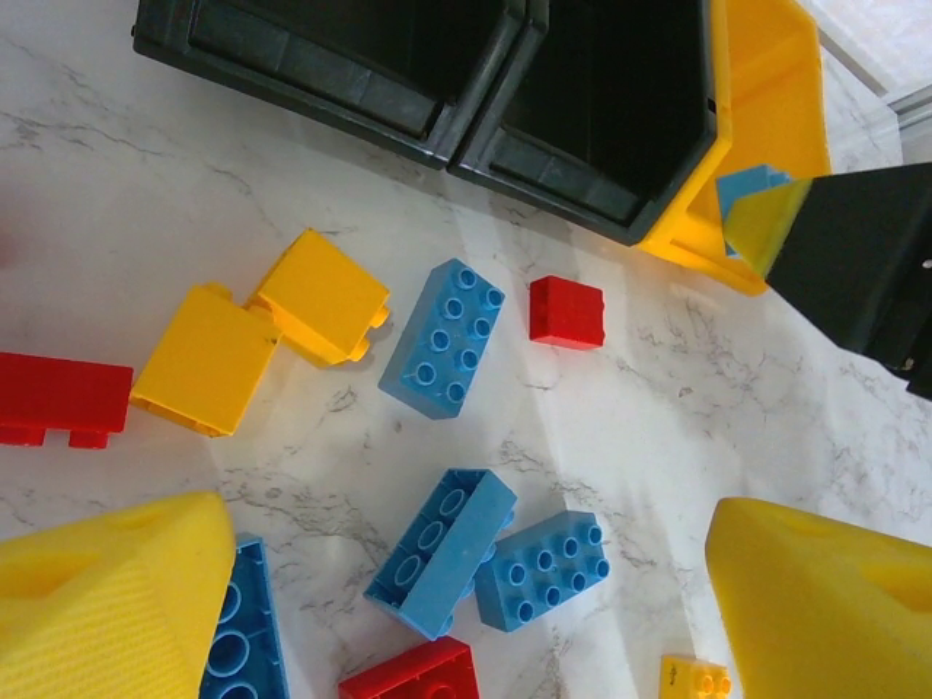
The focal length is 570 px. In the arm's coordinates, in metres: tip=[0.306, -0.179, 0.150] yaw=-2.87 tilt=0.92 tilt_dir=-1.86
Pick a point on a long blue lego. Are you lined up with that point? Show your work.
Long blue lego: at (428, 571)
Going straight down, the gripper lands at: (250, 495)
Error right in the picture ≈ 0.058 m
Error up in the picture ≈ -0.026 m
Picture right, in the arm's axes = (cos(yaw), sin(yaw)) = (cos(-2.87), sin(-2.87)) = (-0.963, -0.268)
Picture up, in the arm's axes = (-sin(yaw), cos(yaw)) = (0.268, -0.963)
Move = error right · picture right + error up · picture up = 0.058 · (-0.963, -0.268) + (-0.026) · (0.268, -0.963) = (-0.063, 0.009) m
Goal = tip + move = (0.306, -0.179) + (-0.063, 0.009) = (0.243, -0.170) m
Distance to move = √((-0.063)² + 0.009²) = 0.064 m
Lined up (within 0.02 m)? 0.064 ≥ 0.02, so no
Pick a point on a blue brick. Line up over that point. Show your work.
Blue brick: at (428, 374)
Going straight down, the gripper lands at: (250, 495)
Error right in the picture ≈ 0.060 m
Error up in the picture ≈ 0.049 m
Picture right, in the arm's axes = (cos(yaw), sin(yaw)) = (cos(-2.87), sin(-2.87)) = (-0.963, -0.268)
Picture up, in the arm's axes = (-sin(yaw), cos(yaw)) = (0.268, -0.963)
Move = error right · picture right + error up · picture up = 0.060 · (-0.963, -0.268) + 0.049 · (0.268, -0.963) = (-0.045, -0.063) m
Goal = tip + move = (0.306, -0.179) + (-0.045, -0.063) = (0.261, -0.242) m
Distance to move = √((-0.045)² + (-0.063)²) = 0.077 m
Lined up before moving (within 0.02 m)? 0.077 ≥ 0.02, so no
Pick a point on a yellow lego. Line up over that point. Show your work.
Yellow lego: at (325, 302)
Going straight down, the gripper lands at: (250, 495)
Error right in the picture ≈ 0.011 m
Error up in the picture ≈ 0.067 m
Picture right, in the arm's axes = (cos(yaw), sin(yaw)) = (cos(-2.87), sin(-2.87)) = (-0.963, -0.268)
Picture up, in the arm's axes = (-sin(yaw), cos(yaw)) = (0.268, -0.963)
Move = error right · picture right + error up · picture up = 0.011 · (-0.963, -0.268) + 0.067 · (0.268, -0.963) = (0.007, -0.067) m
Goal = tip + move = (0.306, -0.179) + (0.007, -0.067) = (0.313, -0.246) m
Distance to move = √(0.007² + (-0.067)²) = 0.067 m
Lined up before moving (within 0.02 m)? 0.067 ≥ 0.02, so no
